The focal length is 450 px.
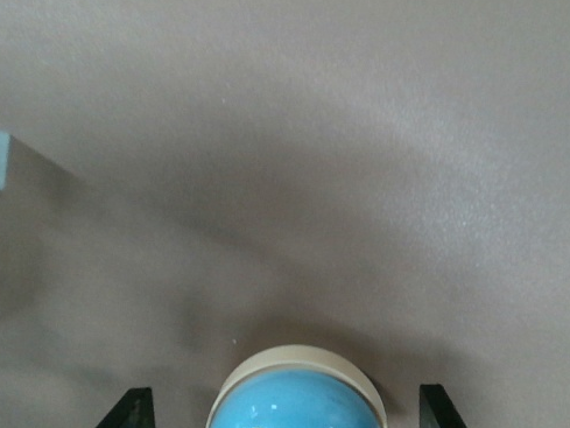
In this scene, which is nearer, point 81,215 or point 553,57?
point 553,57

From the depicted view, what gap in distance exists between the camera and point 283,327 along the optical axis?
15.6 centimetres

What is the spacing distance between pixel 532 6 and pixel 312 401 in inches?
5.51

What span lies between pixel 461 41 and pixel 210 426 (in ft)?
0.48

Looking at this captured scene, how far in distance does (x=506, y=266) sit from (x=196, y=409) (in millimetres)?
120

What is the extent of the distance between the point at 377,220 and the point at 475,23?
2.76 inches

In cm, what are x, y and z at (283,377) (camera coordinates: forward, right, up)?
(13.9, 0.0, -5.1)

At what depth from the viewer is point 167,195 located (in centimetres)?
15.7

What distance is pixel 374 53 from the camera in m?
0.14

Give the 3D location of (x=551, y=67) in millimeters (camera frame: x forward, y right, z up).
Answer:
(139, 85, 47)

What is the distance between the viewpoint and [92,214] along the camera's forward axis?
0.526 ft

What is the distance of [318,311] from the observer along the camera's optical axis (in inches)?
6.07

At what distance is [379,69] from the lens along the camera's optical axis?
14.5 centimetres

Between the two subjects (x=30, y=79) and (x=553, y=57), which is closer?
(x=553, y=57)

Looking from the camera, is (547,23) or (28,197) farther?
(28,197)

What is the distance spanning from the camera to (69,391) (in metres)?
0.17

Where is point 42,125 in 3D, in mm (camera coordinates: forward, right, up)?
(160, -82, 30)

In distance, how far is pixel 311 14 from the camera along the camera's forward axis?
147 mm

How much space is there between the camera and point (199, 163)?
155 millimetres

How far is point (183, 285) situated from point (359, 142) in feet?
0.25

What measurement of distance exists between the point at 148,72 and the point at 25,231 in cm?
7.1
